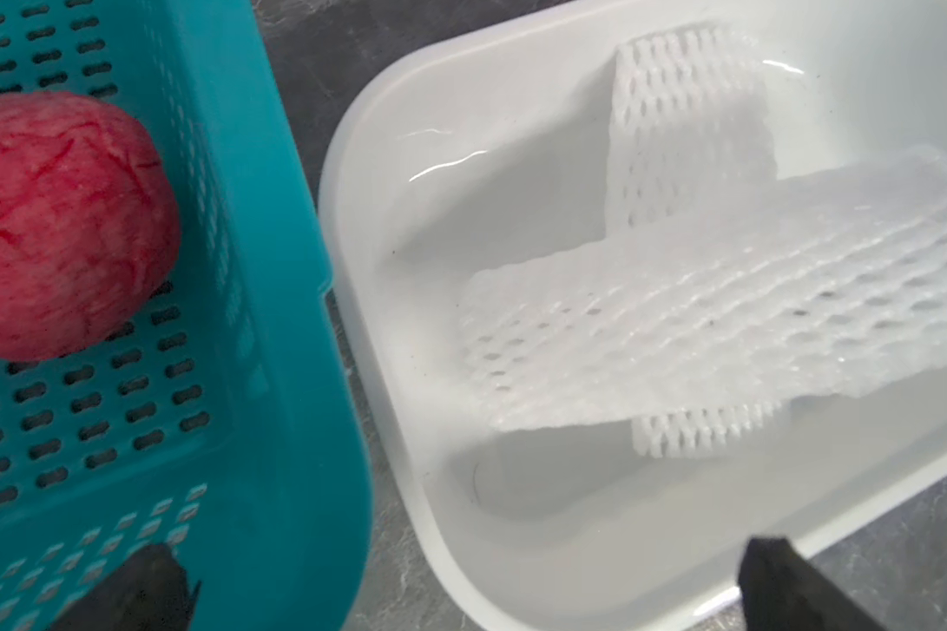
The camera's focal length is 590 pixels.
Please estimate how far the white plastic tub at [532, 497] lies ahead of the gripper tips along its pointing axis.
approx. 4 in
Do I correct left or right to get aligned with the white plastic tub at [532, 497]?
right
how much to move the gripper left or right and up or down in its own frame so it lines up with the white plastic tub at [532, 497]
1 in to the right; 3 in down
